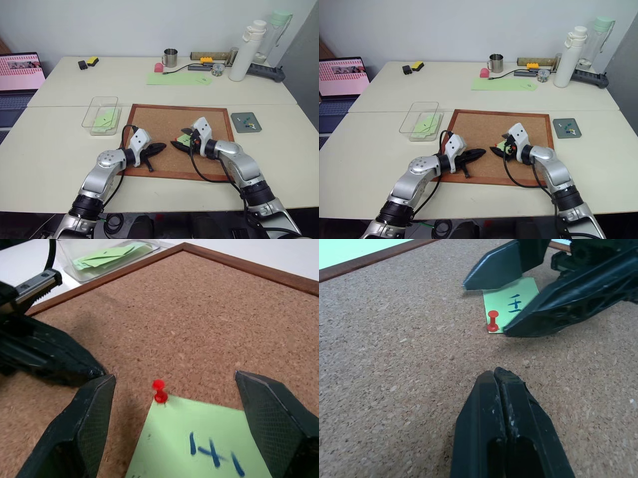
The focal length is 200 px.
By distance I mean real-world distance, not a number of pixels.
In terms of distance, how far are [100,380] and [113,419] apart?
0.107ft

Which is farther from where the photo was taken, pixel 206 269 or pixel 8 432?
pixel 206 269

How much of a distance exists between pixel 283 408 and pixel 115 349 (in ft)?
0.382

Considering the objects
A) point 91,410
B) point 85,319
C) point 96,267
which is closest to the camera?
point 91,410

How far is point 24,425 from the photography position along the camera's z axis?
0.118 metres

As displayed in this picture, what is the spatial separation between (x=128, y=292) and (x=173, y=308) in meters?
0.062

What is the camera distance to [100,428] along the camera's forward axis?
0.080 metres

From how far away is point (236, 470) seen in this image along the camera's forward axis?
85 mm

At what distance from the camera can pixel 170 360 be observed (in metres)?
0.134

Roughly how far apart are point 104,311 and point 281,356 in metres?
0.155

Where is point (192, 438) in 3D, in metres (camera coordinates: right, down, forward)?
(0.018, 0.040, 0.097)

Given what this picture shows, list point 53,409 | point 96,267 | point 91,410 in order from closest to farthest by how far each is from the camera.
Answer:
point 91,410, point 53,409, point 96,267

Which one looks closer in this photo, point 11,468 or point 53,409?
point 11,468

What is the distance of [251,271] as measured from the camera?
197 mm

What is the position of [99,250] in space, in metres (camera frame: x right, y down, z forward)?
(-0.097, -0.186, 0.334)

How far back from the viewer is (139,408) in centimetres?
11.3

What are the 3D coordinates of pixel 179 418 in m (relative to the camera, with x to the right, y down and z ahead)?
(0.013, 0.032, 0.105)

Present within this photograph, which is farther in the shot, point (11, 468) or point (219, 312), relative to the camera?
point (219, 312)

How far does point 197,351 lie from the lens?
13.6 cm

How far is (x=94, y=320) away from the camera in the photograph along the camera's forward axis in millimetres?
185

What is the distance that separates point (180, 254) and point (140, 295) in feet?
0.347

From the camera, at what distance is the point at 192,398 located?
0.112 meters

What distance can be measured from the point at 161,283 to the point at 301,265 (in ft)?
0.485
